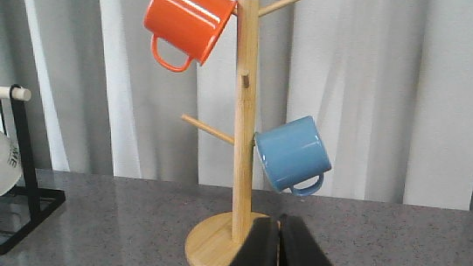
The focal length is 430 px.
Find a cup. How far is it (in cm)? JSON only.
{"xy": [187, 14], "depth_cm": 41.2}
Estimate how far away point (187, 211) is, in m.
0.60
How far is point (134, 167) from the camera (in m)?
0.68
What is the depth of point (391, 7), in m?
0.56
